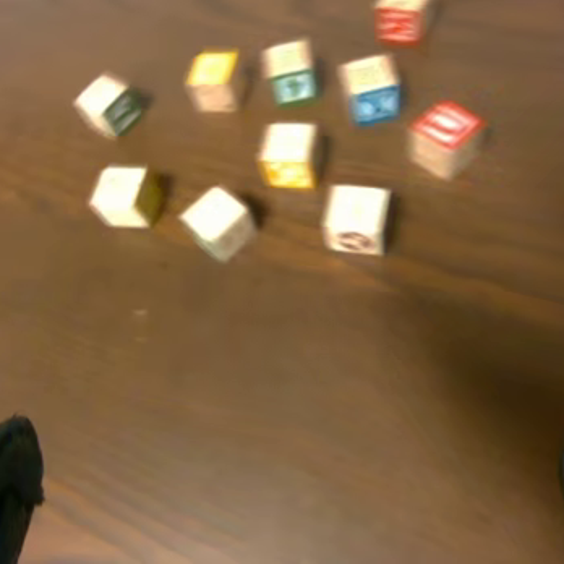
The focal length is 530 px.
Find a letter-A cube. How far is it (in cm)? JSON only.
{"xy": [216, 217], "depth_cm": 31.8}
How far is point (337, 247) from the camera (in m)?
0.320
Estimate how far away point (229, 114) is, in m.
0.397
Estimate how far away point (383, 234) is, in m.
0.326
